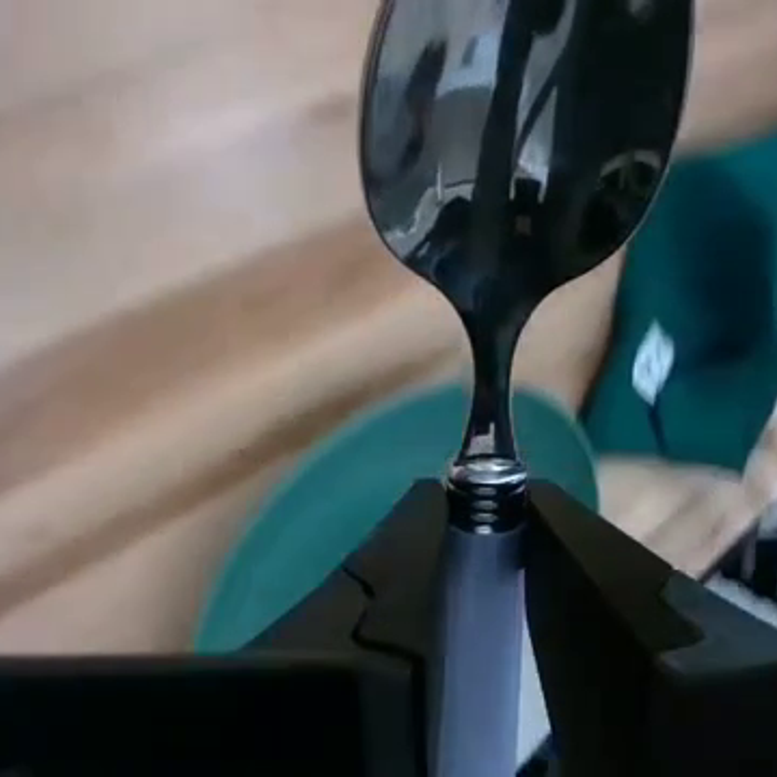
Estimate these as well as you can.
The arm's lateral step to align the jaws with the round teal plate @ (391, 450) is 0.030 meters to the left.
The arm's lateral step to align the jaws with the spoon @ (525, 89) is 0.002 meters to the right.
The along-axis distance from the fingertips to the round teal plate @ (391, 450) works out to 0.211 meters.
The up/down move of the end effector in its own frame that lines it up with the spoon @ (525, 89) is 0.062 meters up.
